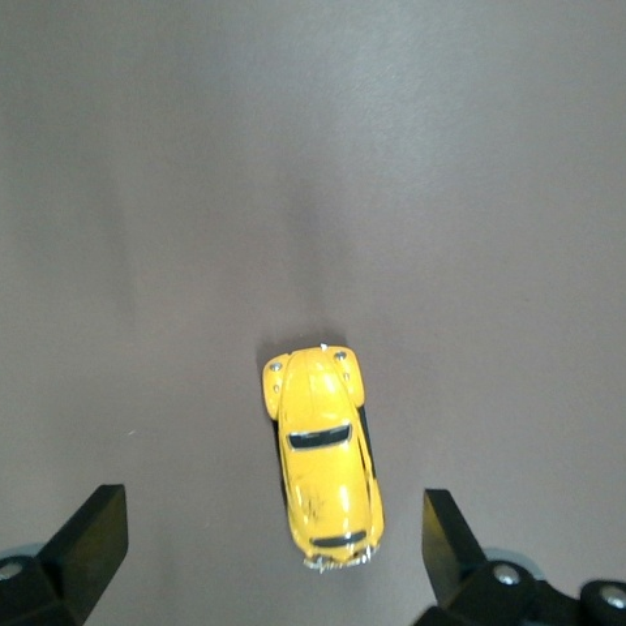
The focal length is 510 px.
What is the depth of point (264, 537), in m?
0.265
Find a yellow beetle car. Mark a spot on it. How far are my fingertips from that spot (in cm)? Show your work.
Where the fingertips would meet: at (279, 498), depth ≈ 16.4 cm
Yellow beetle car: at (313, 387), depth ≈ 22.8 cm
Forward = object depth - fingertip depth = 22.8 - 16.4 = 6.4 cm
Right of the fingertips ≈ 1.1 cm
Down from the fingertips ≈ -2.7 cm
Total distance = sqrt(forward^2 + right^2 + down^2) = sqrt(6.4^2 + 1.1^2 + (-2.7)^2) = 7.0 cm
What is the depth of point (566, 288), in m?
0.255
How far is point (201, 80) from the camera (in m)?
0.250
